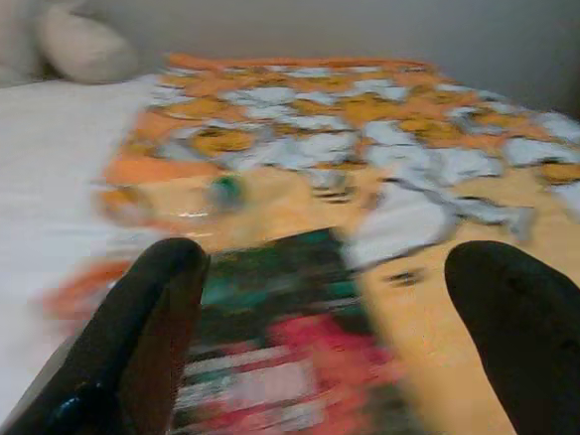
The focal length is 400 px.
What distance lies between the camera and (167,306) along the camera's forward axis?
0.243 ft

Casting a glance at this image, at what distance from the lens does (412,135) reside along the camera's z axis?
0.644 meters

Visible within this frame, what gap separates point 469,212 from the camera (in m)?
0.338

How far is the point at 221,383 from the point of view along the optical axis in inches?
9.18

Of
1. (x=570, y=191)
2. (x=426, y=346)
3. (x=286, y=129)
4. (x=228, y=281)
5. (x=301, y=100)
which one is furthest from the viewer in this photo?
(x=301, y=100)

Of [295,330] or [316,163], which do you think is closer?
[295,330]

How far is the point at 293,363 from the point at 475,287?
6.66 inches

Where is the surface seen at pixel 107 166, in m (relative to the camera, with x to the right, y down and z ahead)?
(-0.252, -0.070, 0.557)

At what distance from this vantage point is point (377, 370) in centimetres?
22.7

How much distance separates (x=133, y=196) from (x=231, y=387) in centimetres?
25.9

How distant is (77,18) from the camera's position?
93.1 cm

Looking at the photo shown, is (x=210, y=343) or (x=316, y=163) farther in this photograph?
(x=316, y=163)

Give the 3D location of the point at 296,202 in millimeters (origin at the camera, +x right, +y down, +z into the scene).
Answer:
(6, -15, 396)

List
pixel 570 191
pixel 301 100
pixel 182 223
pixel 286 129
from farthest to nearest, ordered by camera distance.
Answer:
pixel 301 100 → pixel 286 129 → pixel 570 191 → pixel 182 223

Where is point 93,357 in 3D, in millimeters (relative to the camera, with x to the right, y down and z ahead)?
(-28, 20, 58)

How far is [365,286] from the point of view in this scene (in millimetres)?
283

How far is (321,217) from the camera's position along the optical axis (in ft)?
1.230

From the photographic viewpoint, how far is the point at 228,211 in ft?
1.155

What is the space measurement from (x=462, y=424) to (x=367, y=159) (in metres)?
0.398

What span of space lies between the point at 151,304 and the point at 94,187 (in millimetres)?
488

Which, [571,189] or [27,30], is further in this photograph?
[27,30]

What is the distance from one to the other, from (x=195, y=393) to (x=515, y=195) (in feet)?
1.334

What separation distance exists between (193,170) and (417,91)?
589 mm
